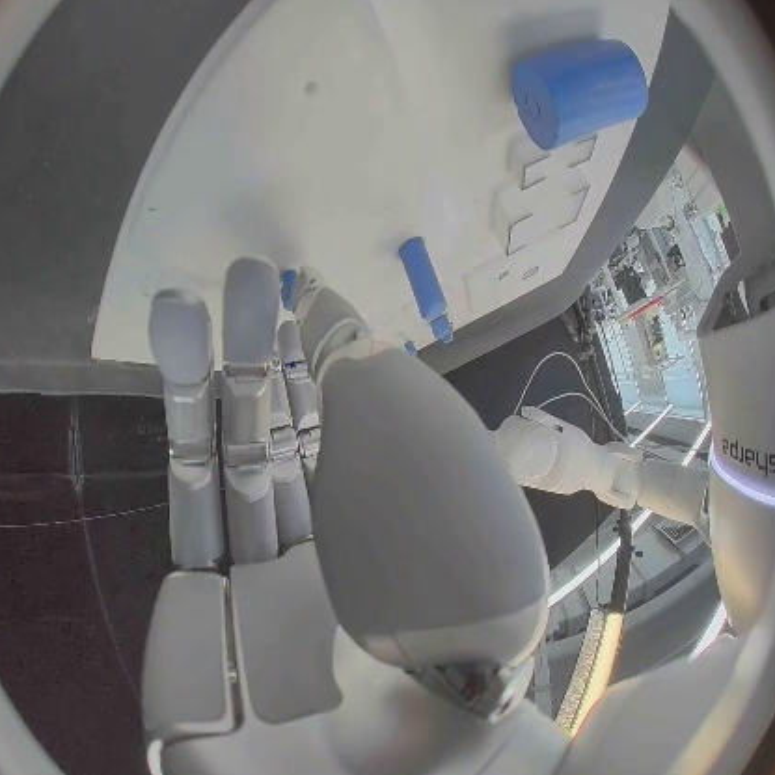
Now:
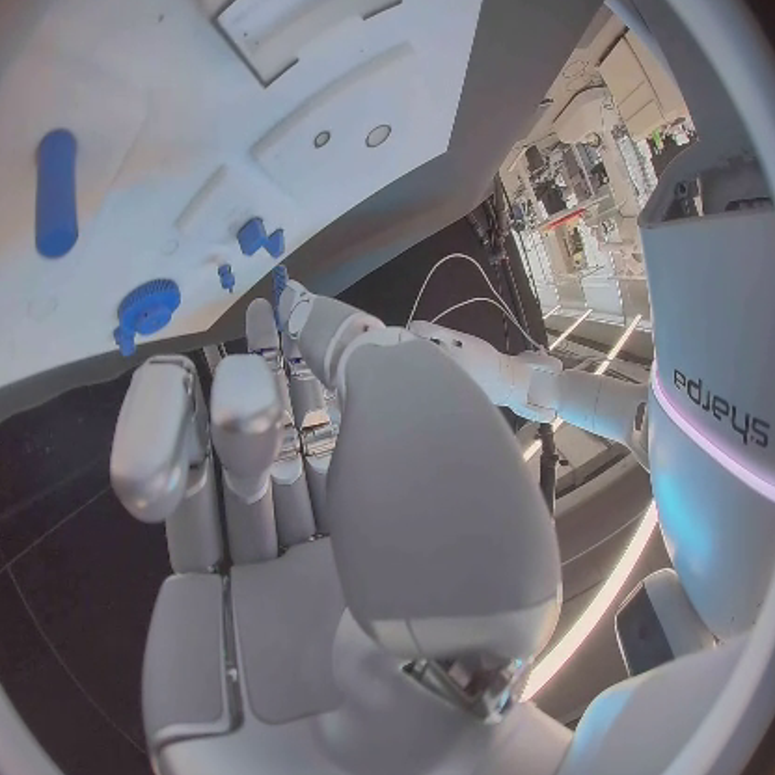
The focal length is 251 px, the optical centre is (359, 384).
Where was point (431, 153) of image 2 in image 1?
[551, 277]
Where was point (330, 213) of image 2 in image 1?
[478, 315]
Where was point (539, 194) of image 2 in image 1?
[619, 283]
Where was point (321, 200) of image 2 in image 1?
[480, 307]
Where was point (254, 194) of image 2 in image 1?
[452, 300]
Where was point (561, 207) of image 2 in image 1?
[640, 295]
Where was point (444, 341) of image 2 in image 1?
[546, 425]
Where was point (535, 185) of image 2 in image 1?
[615, 273]
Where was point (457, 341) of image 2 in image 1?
[558, 427]
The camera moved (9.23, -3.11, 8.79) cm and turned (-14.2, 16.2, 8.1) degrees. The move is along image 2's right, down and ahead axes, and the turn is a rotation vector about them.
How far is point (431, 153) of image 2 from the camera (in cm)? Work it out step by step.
Same point in image 1: (551, 277)
Lens distortion: too large to triangulate
Depth by eye ~ 23.0 cm
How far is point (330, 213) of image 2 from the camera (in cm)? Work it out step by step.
Same point in image 1: (478, 315)
Lens distortion: too large to triangulate
Depth by eye ~ 25.7 cm
